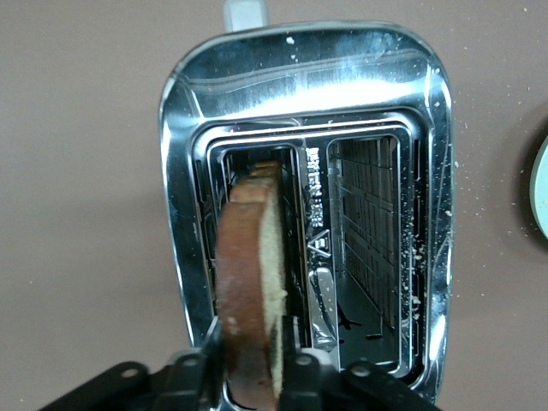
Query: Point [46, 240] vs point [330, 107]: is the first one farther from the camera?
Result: Yep.
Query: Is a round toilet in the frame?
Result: Nope.
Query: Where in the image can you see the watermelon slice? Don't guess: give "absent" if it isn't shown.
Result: absent
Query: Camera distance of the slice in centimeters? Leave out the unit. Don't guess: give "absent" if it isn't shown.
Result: 12.7
